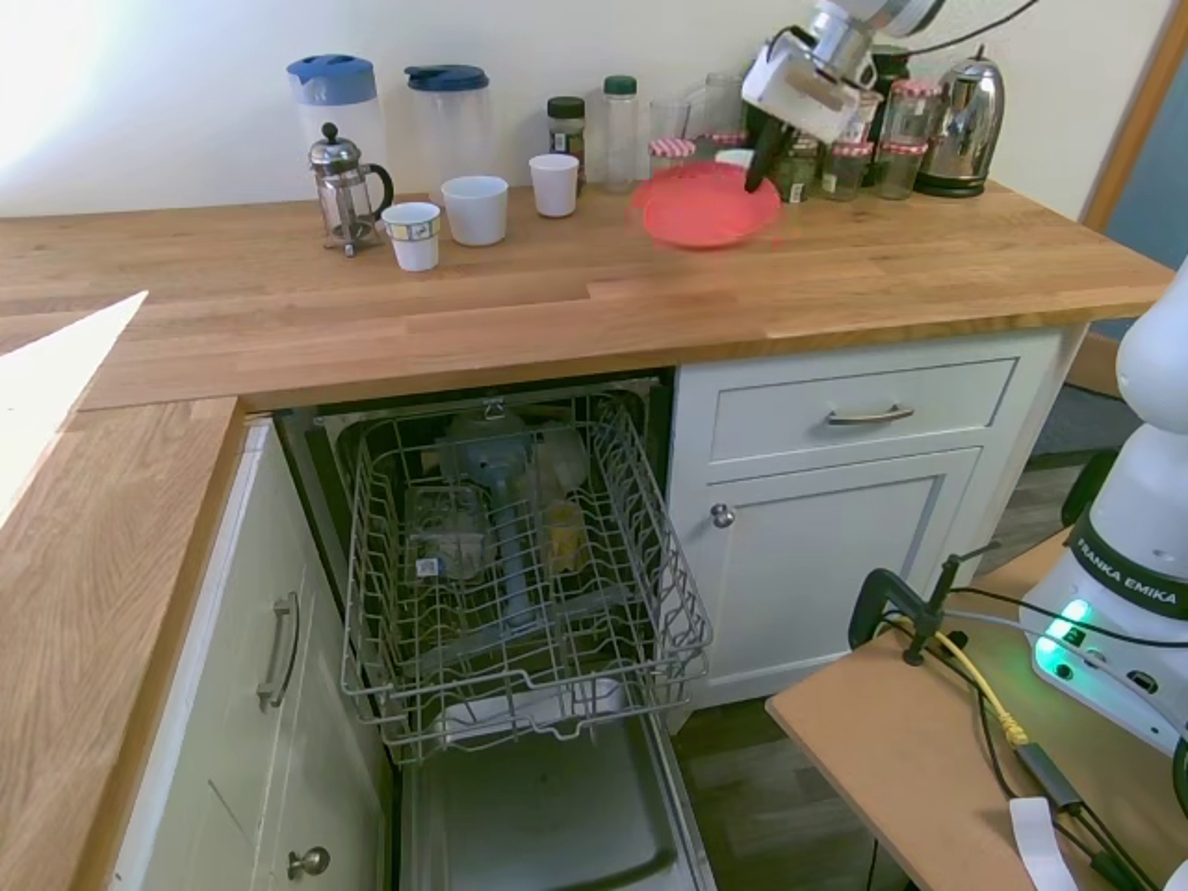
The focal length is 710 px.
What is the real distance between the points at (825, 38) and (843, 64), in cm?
3.9
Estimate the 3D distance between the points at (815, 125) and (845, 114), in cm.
5.5
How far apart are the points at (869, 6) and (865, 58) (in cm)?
12.9
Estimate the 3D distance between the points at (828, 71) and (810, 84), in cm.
2.5
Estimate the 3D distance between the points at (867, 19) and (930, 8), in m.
0.06
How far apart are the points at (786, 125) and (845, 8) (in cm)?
16.3
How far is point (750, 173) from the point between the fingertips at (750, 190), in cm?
2.3
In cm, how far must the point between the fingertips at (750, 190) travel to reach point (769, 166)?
4.1
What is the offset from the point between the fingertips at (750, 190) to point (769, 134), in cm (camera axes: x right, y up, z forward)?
1.4, 5.6, -5.0
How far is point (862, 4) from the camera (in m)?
0.77
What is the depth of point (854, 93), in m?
0.95
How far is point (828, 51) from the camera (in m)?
0.87
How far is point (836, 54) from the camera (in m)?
0.87
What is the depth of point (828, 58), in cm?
87.0
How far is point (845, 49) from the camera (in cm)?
86.5
